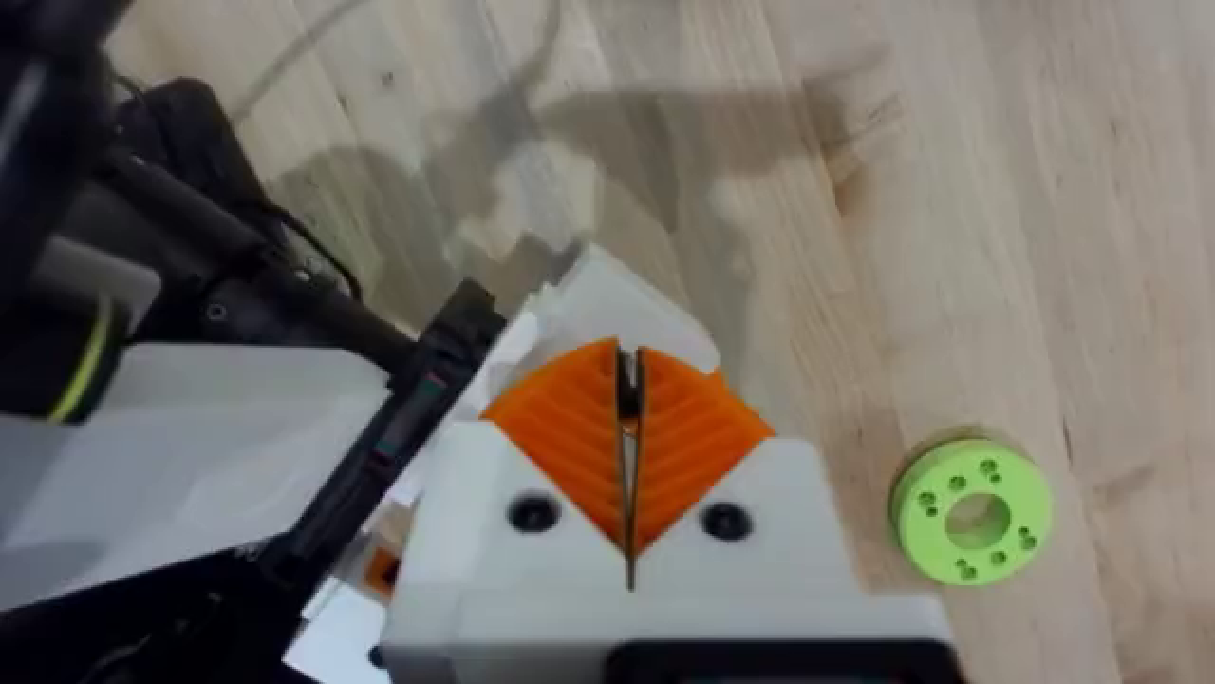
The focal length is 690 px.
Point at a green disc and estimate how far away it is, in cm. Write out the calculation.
Pixel: (972, 493)
Edges: (891, 512), (1050, 512)
Size in pixels = 1050 - 891 = 159 px
True size ≈ 9.0 cm
Distance = focal length · true size / size in pixels = 690 · 9.0 / 159 = 39.1 cm
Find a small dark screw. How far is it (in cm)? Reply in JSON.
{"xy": [728, 525], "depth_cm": 12.9}
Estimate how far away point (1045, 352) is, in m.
0.397
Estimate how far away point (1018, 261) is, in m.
0.383
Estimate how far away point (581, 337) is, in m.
0.200
